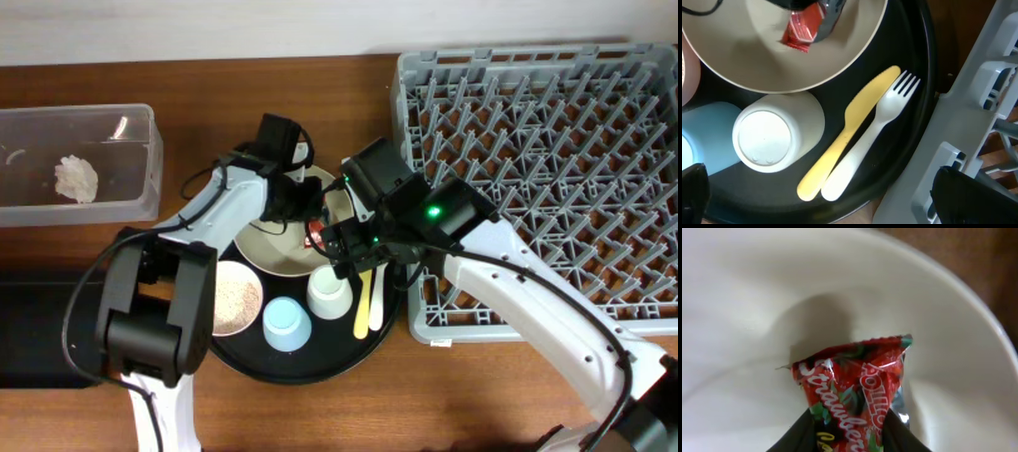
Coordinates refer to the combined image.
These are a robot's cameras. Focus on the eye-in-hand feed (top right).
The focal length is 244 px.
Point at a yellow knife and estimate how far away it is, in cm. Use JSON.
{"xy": [845, 134], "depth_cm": 26.2}
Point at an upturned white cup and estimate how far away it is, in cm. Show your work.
Pixel: (764, 138)
Endpoints: (760, 100), (798, 159)
Apparent span = √((798 − 760)² + (159 − 100)²) = 70 px
Actual span ≈ 5.7 cm
Distance from the camera = focal length × actual span / apparent span = 244 × 5.7 / 70 = 19.9 cm
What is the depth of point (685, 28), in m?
0.234
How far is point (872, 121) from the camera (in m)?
0.259
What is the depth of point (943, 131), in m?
0.208
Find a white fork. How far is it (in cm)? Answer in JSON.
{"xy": [875, 130], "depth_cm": 25.4}
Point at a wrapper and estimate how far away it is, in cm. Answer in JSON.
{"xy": [808, 25], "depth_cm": 20.5}
